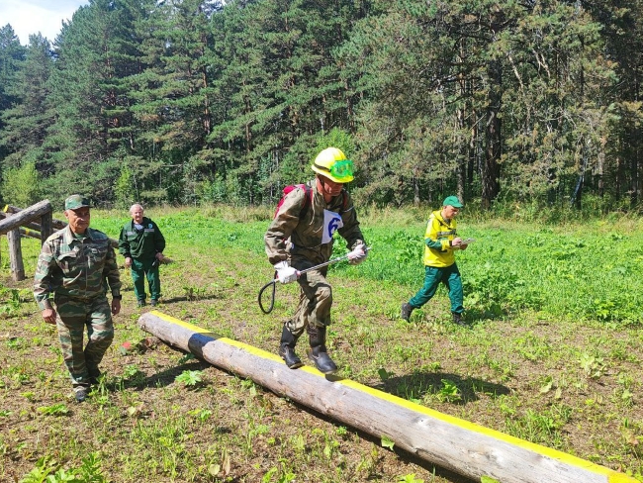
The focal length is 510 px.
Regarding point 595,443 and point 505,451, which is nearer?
point 505,451

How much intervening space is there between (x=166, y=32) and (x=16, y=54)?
4901 centimetres

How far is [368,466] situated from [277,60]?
129ft

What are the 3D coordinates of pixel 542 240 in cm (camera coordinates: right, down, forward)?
(690, -4, 1605)

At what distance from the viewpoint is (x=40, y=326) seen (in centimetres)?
784

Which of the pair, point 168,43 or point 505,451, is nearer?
point 505,451

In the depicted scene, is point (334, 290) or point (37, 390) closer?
point (37, 390)

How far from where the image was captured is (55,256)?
510 centimetres

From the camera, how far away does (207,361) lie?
619cm

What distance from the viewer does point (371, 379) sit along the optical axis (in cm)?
571

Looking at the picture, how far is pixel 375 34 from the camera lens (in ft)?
74.9

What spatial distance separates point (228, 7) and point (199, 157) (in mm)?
13541

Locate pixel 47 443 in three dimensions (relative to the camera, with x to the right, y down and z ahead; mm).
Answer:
(-2315, 1714, 4270)

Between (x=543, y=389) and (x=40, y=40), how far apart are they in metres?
86.0

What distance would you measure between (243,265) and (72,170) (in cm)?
4412

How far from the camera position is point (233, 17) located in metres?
43.6

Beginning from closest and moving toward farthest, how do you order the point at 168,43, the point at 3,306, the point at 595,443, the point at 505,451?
the point at 505,451, the point at 595,443, the point at 3,306, the point at 168,43

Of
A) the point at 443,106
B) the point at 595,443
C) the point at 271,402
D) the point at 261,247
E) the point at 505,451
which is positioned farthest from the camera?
the point at 443,106

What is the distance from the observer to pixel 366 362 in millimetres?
6218

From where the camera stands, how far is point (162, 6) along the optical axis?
1910 inches

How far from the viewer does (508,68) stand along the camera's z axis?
2380 cm

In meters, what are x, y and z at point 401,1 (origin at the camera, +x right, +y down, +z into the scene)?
(3.48, -10.49, 22.71)

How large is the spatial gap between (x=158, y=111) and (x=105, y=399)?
4776cm
